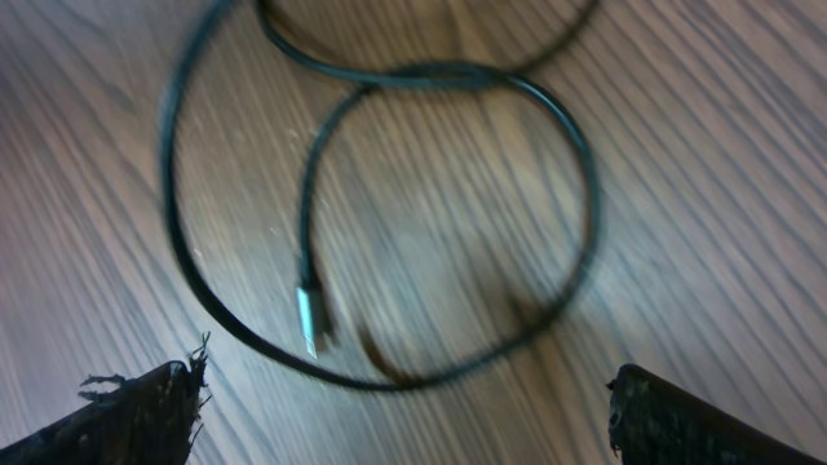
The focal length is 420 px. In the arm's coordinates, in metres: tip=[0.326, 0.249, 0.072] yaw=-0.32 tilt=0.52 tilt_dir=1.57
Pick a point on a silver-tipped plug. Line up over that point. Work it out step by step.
Silver-tipped plug: pixel (314, 317)
Going straight down, the gripper lands at: (444, 326)
Offset right in the picture ≈ -0.057 m
Offset up in the picture ≈ 0.002 m
Picture right, in the arm's axes = (cos(yaw), sin(yaw)) = (cos(-0.32), sin(-0.32)) = (0.949, -0.315)
Picture up, in the arm's axes = (-sin(yaw), cos(yaw)) = (0.315, 0.949)
Move = offset right * picture right + offset up * picture up = -0.057 * (0.949, -0.315) + 0.002 * (0.315, 0.949) = (-0.053, 0.020) m
New position = tip + move = (0.326, 0.249) + (-0.053, 0.020) = (0.273, 0.269) m
Distance to move = sqrt((-0.053)^2 + 0.020^2) = 0.057 m
Already lined up (within 0.02 m)? 0.057 >= 0.02, so no
